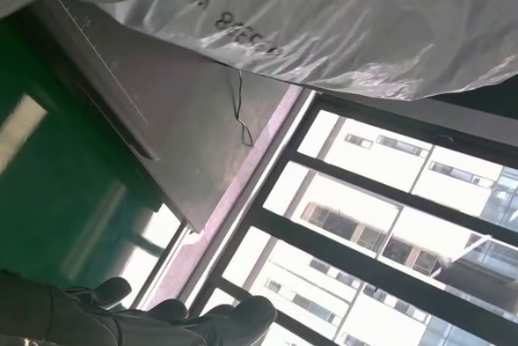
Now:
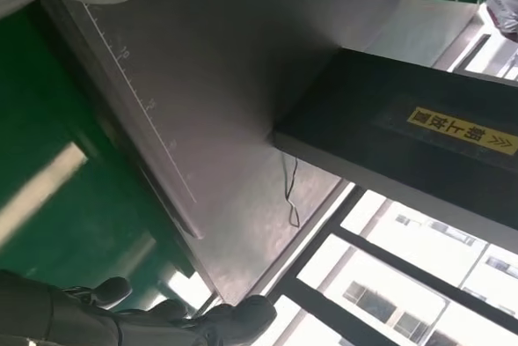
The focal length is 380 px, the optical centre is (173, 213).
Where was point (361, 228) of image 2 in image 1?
[318, 151]
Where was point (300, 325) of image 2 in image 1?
[272, 252]
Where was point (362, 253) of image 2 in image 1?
[321, 175]
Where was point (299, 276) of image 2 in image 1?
[265, 205]
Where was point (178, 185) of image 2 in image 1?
[126, 105]
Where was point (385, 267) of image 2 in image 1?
[344, 186]
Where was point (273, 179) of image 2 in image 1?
[220, 98]
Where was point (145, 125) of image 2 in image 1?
[83, 42]
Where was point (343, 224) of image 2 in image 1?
[300, 150]
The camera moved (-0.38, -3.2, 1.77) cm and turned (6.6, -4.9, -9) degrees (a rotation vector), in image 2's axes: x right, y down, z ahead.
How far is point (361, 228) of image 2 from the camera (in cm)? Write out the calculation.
Match in image 1: (318, 151)
Lens distortion: small
Corrected for the turn = (318, 151) rotated by (-6.6, 4.9, 9) degrees = (360, 220)
Shift in y = 220 - 228 = -8 px, too small to triangulate
Depth ≈ 211.5 cm
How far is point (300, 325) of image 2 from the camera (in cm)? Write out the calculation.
Match in image 1: (272, 252)
Lens distortion: small
Corrected for the turn = (272, 252) rotated by (-6.6, 4.9, 9) degrees = (299, 317)
Shift in y = 317 - 325 = -8 px, too small to triangulate
Depth ≈ 182.7 cm
